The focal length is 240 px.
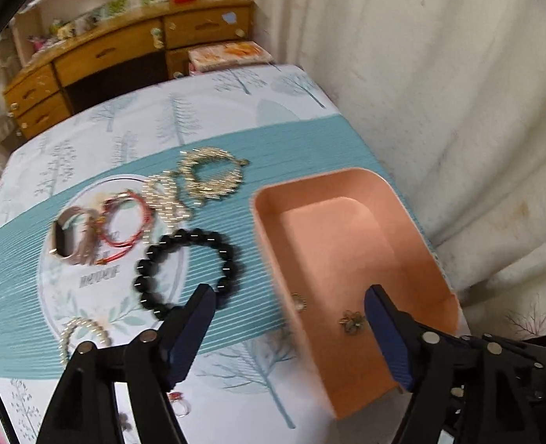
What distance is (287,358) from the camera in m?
0.168

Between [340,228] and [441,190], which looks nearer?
[340,228]

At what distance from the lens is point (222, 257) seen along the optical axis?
0.199 m

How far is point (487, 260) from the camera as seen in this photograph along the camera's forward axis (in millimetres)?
182

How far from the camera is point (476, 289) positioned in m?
0.231

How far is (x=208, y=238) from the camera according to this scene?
0.205m

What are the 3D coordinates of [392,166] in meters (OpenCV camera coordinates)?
(0.222, -0.105, 0.404)

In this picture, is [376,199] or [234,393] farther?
[376,199]

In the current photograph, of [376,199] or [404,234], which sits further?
[376,199]

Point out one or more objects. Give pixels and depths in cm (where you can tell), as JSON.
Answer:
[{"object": "charm", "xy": [352, 321], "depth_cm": 17.9}, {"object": "small pearl bracelet", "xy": [79, 334]}, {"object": "black bead bracelet", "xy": [188, 270]}, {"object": "teal-striped cloth", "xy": [312, 148], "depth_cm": 28.3}, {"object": "watch-like band", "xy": [66, 239]}, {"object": "brooch", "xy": [298, 302]}]

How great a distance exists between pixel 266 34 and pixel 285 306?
2.988ft

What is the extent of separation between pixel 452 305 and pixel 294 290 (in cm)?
13.7

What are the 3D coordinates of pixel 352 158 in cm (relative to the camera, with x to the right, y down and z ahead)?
(9.8, -7.9, 28.0)

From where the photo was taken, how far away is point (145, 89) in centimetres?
34.3

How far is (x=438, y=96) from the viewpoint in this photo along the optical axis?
9.61 inches

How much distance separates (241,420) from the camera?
0.457ft

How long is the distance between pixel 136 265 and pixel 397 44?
16.58 inches

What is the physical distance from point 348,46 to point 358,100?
0.485 feet
